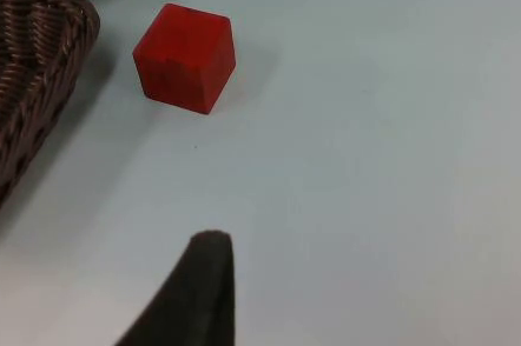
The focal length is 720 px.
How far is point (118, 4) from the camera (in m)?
0.561
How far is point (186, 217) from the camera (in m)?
0.438
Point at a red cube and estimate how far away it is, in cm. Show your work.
Position in the image: (186, 57)
Opposite edges: (171, 104), (198, 11)
Span in the image = sqrt((198 - 171)**2 + (104 - 11)**2) = 97 px
True span ~ 6.6 cm
Depth = focal length * true span / span in the image = 720 * 6.6 / 97 = 49.0 cm
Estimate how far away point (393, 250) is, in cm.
41.7
